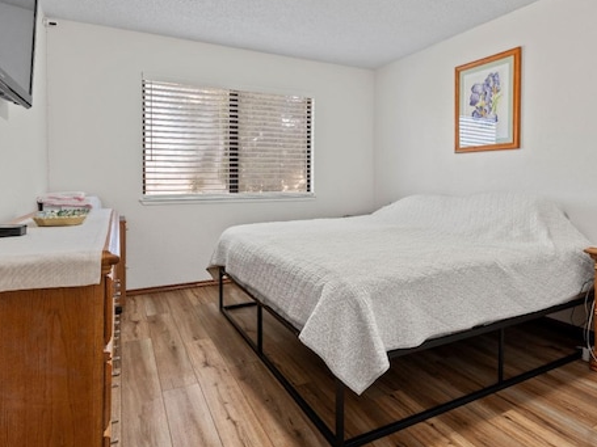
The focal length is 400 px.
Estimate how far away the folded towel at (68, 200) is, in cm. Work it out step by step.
Endpoints: (36, 200), (99, 200)
True span ≈ 42.1 cm
Span in pixels = 99 - 36 = 63 px
Distance from the camera = focal length · true span / span in pixels = 400 · 42.1 / 63 = 267.3 cm
